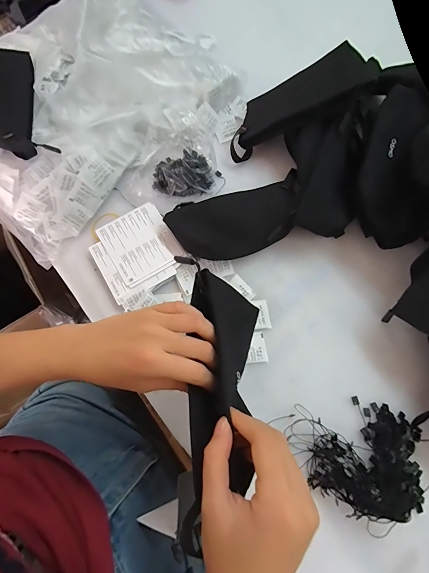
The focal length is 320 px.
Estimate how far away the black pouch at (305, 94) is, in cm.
46.7
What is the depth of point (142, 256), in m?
0.45
